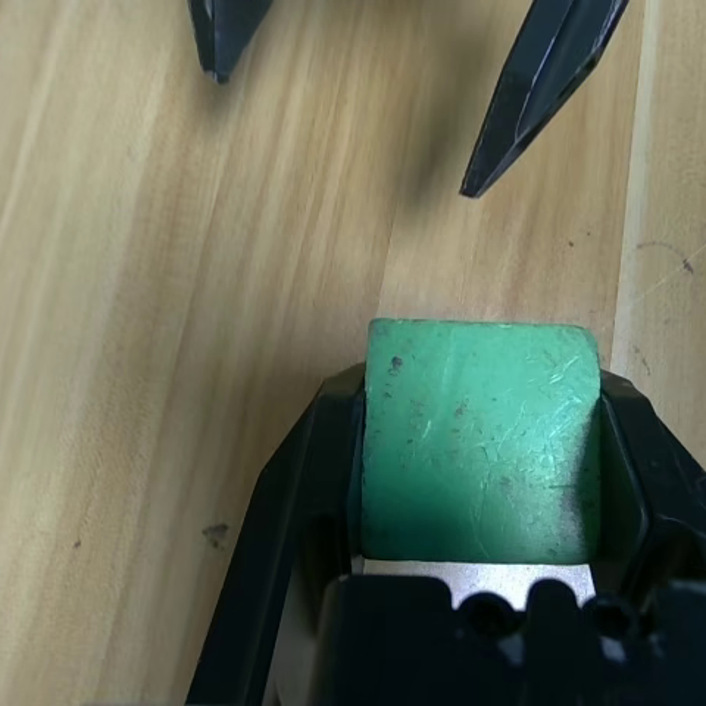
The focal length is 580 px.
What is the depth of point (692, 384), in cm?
19.9
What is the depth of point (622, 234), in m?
0.20
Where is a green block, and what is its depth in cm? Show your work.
Location: (481, 439)
Edges: (478, 563), (486, 323)
Size in the image = sqrt((486 - 478)^2 + (563 - 323)^2) = 240 px
Actual size ≈ 3.9 cm
Depth = focal length * actual size / size in the image = 580 * 3.9 / 240 = 9.4 cm
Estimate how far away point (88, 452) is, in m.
0.17
